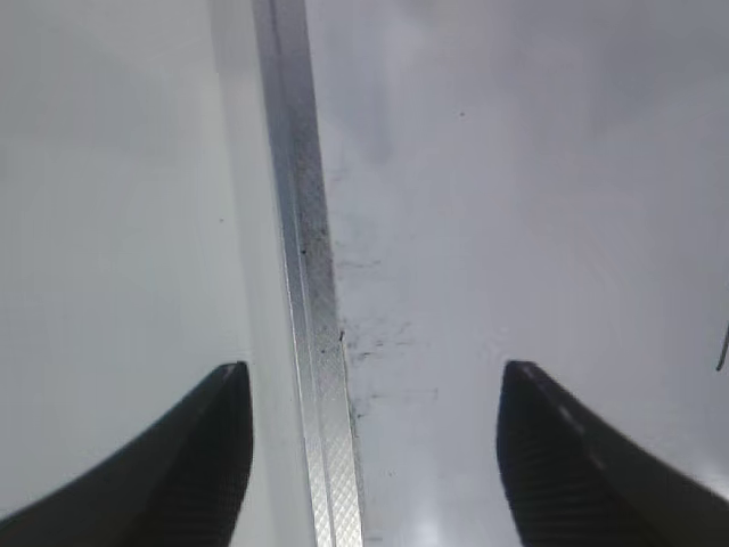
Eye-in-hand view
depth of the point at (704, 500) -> 2.7 inches
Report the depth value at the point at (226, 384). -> 4.1 inches
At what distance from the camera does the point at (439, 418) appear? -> 8.3 inches
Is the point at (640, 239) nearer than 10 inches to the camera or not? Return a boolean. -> true
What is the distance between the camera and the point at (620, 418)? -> 8.6 inches
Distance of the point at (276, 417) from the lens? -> 8.1 inches
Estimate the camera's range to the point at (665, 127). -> 8.2 inches
